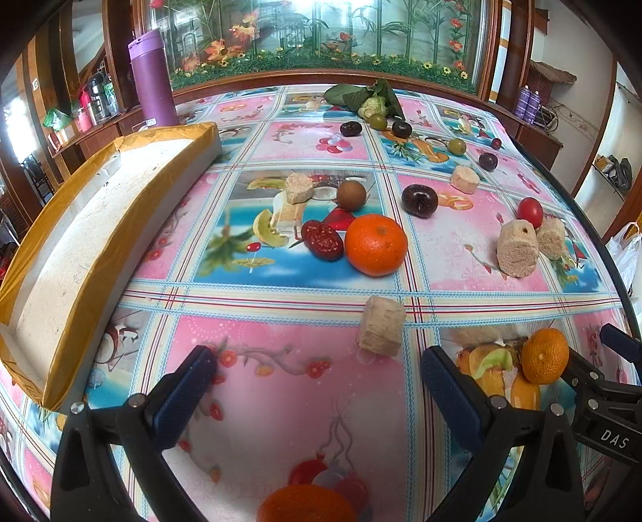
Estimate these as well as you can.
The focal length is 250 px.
The picture puts the point at (372, 134) at a depth of 27.6 centimetres.
Of the point at (269, 264) and the point at (391, 469), the camera is closer to the point at (391, 469).
Along the camera's viewing axis, the point at (362, 242) is 12.6 centimetres out.
As for the point at (339, 192) and the point at (464, 106), the farther away is the point at (464, 106).
The distance between the lens and the point at (411, 166) is 22.2 centimetres.
